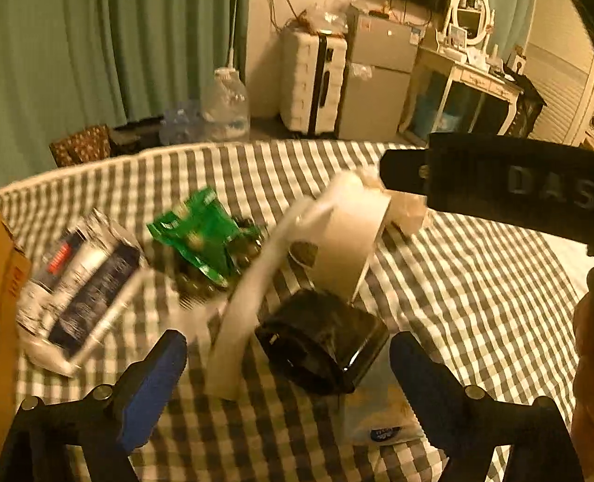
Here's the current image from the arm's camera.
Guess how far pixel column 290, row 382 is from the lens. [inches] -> 6.7
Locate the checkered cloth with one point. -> column 462, row 273
